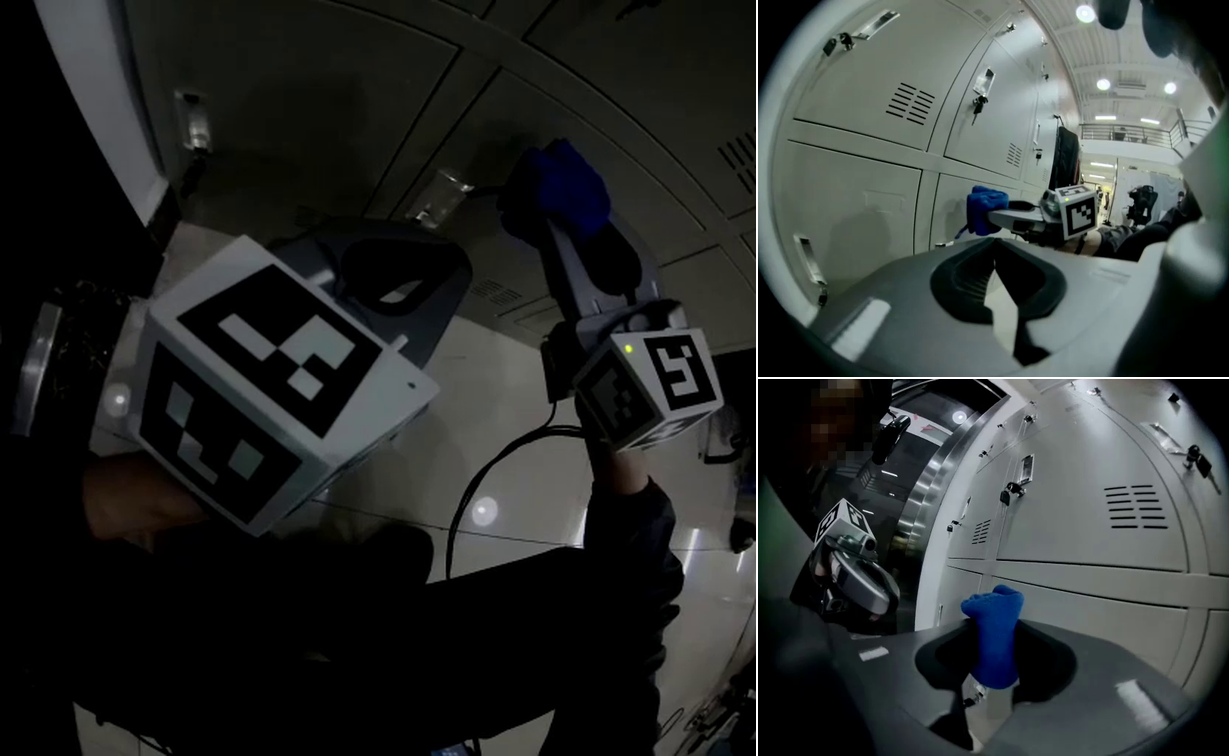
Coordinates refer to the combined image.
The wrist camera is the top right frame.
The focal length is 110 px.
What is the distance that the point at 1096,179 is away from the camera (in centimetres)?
293.4

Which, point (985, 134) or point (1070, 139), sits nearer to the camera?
point (985, 134)

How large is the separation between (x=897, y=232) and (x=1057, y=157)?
1.399 m

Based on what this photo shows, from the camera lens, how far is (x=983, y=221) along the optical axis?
0.624ft

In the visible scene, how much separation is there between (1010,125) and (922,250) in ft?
1.298

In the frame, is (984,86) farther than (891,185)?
Yes

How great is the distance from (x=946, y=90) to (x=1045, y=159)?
0.562 meters

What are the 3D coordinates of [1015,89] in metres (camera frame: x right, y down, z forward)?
(0.074, -0.334, 0.306)

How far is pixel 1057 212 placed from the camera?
166 millimetres

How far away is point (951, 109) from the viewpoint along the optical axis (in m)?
0.183

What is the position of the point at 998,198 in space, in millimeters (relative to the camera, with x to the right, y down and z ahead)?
(7, 21, 196)

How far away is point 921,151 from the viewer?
0.163 meters

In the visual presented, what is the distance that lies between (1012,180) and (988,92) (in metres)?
0.271

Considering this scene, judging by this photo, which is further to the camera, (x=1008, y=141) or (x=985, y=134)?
(x=1008, y=141)

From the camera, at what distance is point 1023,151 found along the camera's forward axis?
15.47 inches

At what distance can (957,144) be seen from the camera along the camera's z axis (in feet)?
0.685

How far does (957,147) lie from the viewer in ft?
0.690
